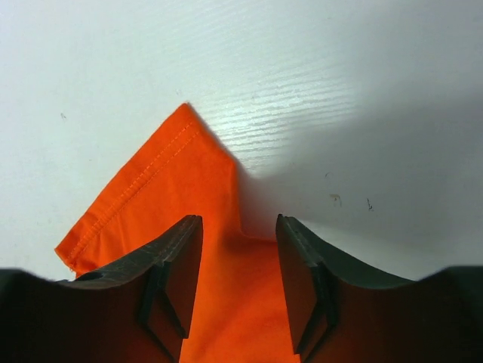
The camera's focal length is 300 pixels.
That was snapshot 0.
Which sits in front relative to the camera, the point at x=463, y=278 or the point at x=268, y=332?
the point at x=463, y=278
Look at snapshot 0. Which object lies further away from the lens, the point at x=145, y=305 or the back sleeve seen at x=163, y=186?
the back sleeve seen at x=163, y=186
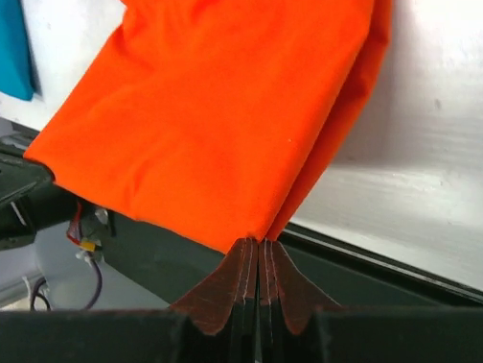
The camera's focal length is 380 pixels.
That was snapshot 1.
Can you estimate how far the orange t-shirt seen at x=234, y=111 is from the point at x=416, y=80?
about 10.3 centimetres
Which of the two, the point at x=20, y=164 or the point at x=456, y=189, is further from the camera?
the point at x=20, y=164
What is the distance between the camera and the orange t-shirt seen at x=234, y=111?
about 23.2 centimetres
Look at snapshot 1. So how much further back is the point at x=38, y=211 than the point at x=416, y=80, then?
about 28.2 centimetres
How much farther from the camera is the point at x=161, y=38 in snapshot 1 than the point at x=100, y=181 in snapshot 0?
9.2 centimetres
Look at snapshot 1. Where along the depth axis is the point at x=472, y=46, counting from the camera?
about 16.8 centimetres
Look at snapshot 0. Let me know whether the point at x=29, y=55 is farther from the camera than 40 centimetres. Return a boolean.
false
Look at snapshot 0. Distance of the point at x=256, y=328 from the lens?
about 18.0 centimetres
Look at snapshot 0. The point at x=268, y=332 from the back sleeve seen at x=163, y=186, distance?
about 10.9 centimetres
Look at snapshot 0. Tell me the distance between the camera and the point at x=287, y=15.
about 13.1 centimetres
